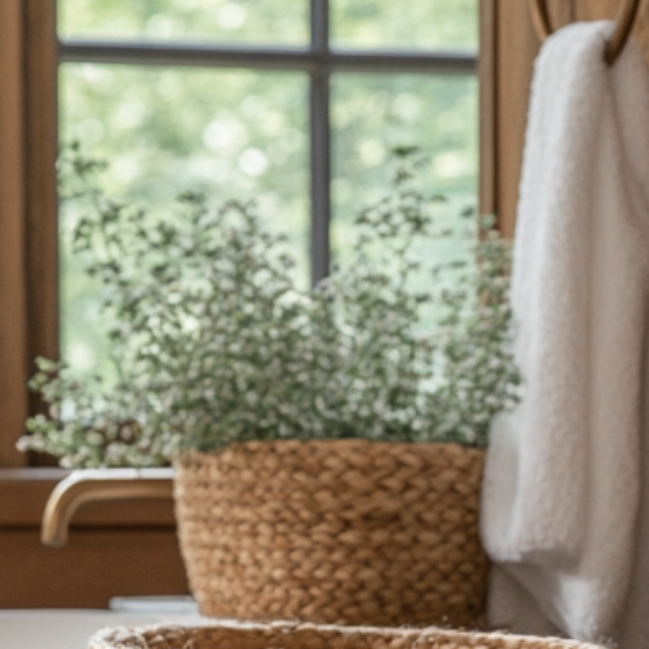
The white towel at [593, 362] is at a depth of 247 centimeters.
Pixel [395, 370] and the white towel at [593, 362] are 20 centimeters apart.
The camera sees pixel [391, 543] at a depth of 253 centimeters.
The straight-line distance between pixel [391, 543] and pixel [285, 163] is 83 centimeters.
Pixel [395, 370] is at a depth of 261 centimeters.
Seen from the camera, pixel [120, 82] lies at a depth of 322 centimeters.
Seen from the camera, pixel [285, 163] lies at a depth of 326 centimeters.
